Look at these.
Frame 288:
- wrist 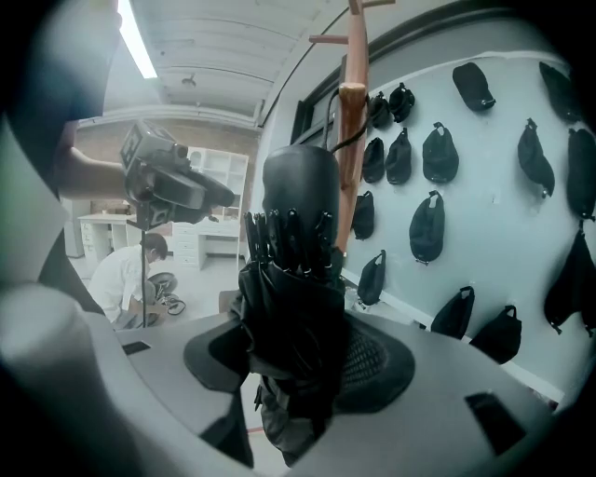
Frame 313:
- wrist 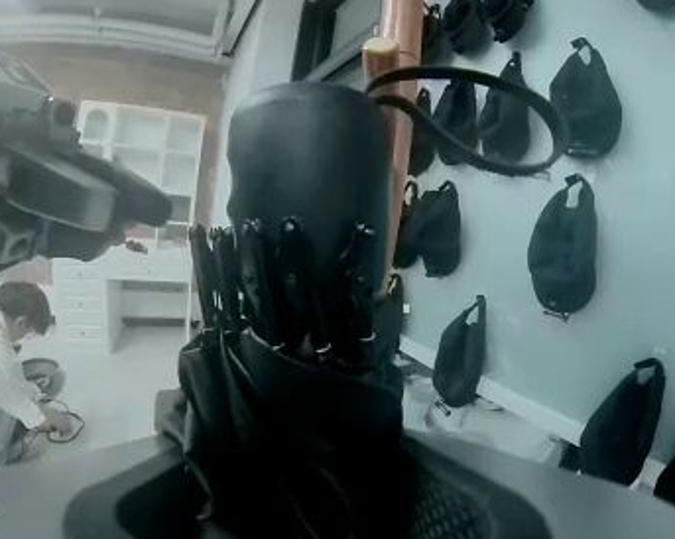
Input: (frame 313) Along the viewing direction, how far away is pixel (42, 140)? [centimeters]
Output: Somewhere near 15.3 cm.
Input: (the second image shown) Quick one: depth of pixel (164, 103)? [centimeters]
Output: The depth is 219.8 cm.
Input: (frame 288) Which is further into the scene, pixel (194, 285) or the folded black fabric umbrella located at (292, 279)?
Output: Pixel (194, 285) is deeper.
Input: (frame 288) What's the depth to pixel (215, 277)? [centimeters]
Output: Looks like 185.8 cm.
